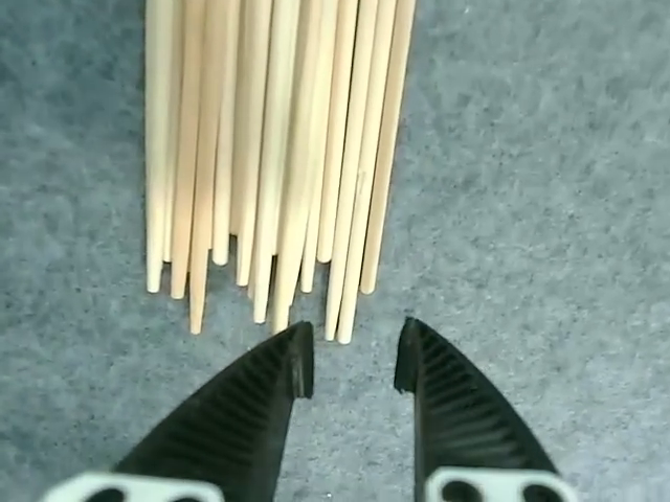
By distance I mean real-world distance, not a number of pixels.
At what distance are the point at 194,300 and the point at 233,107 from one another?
0.232ft

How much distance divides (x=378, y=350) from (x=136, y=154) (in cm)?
11.6

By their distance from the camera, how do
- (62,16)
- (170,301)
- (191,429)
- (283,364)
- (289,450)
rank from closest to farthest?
(191,429)
(283,364)
(62,16)
(170,301)
(289,450)

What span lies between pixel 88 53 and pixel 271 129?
0.196 ft

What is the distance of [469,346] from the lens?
19.6 centimetres

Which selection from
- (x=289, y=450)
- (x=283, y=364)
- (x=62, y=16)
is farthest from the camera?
(x=289, y=450)

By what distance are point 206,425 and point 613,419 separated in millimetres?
202

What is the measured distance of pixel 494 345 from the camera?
0.197 meters

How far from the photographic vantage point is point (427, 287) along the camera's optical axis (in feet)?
0.603

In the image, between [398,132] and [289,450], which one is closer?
[398,132]

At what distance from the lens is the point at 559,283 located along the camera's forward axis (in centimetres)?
18.9

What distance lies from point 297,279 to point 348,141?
0.180 feet

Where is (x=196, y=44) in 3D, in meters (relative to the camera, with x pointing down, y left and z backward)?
(-0.061, 0.044, -0.138)

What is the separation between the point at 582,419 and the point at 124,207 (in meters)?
0.212

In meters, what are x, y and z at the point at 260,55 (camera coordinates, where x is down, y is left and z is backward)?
(-0.057, 0.025, -0.137)

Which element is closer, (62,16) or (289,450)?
(62,16)

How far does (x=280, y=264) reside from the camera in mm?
164

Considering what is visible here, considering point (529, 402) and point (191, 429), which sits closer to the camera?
point (191, 429)

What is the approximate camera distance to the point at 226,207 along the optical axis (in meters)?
0.158

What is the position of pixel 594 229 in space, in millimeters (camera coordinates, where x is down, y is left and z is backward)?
(-9, -94, -181)

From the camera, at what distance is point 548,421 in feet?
0.707

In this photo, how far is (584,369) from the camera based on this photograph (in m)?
0.206

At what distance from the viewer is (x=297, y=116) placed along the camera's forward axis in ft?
0.476
